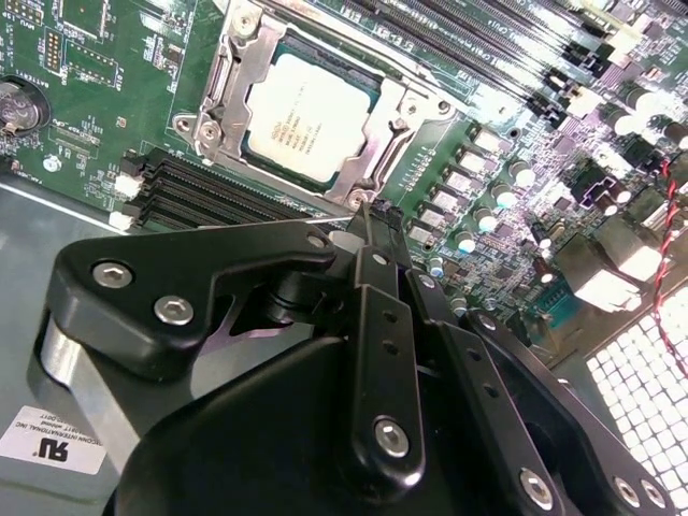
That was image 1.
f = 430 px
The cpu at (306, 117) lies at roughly 16.9 cm from the camera.
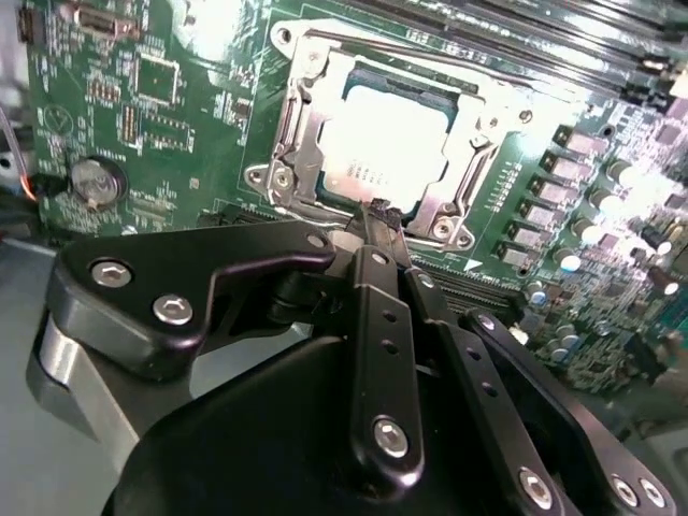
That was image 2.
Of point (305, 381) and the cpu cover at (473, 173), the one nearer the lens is point (305, 381).
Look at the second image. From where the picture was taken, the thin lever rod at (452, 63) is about 15.1 cm away.
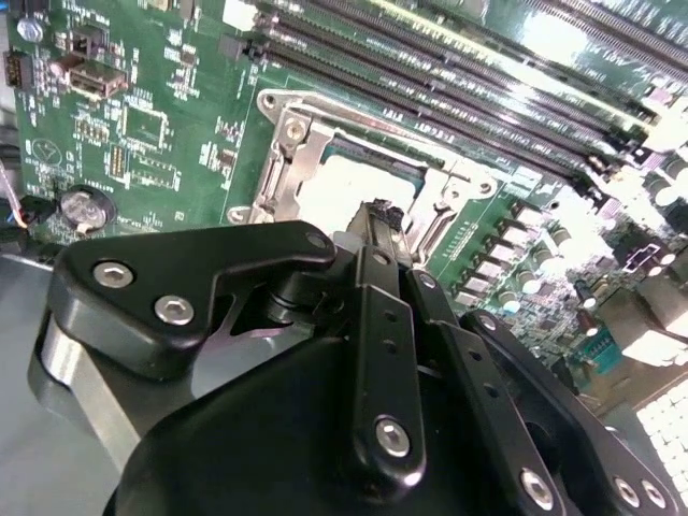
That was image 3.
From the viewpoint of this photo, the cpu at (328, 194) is 17.7 cm away.
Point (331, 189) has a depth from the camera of 17.6 cm.
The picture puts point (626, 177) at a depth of 15.4 cm.
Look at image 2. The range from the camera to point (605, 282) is 19.2 cm.
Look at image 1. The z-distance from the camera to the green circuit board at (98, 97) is 17.7 cm.
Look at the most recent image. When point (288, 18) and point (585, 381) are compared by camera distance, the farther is point (585, 381).
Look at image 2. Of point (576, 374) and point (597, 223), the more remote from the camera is point (576, 374).
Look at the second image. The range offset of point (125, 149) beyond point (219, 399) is 11.3 cm.
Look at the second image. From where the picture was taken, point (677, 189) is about 16.8 cm away.
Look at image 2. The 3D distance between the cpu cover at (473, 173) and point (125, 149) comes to 14.5 cm.
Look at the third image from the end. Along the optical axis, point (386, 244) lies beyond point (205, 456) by 7.8 cm.
